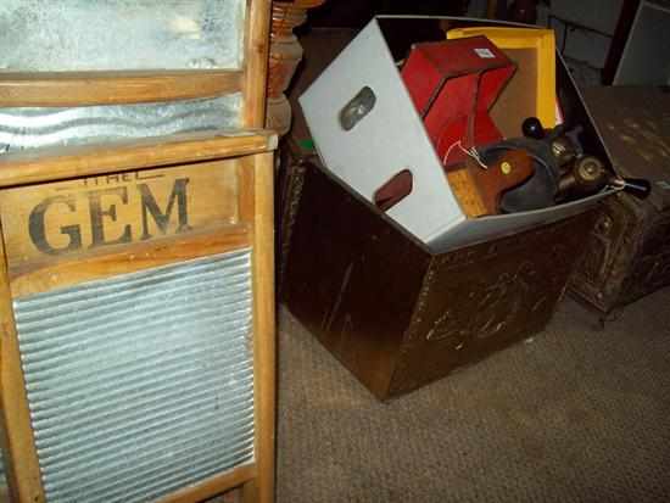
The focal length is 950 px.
Operator: Not the length, the width: how wide is the white cardboard box at 409,146 (cm)?
Robot: 31
Operator: Not the length, the width: how wide is the yellow box at 528,70 (cm)?
Robot: 18
Operator: Not the length, the width: how wide is the corrugated metal washboard surface at 140,379 (cm)?
Robot: 30
Operator: Tell me the actual length of the embossed metal box at 413,285. Use cm.
Robot: 43
Operator: Tell me how far into the scene the embossed metal box at 413,285 sits, measured from the camera. Use cm.
Robot: 138
Operator: Could you estimate how far the white cardboard box at 409,146 is from the camera (cm)?
Robot: 134
Operator: Find the distance between the yellow box at 528,70 and the camera. Use cm.
Robot: 159
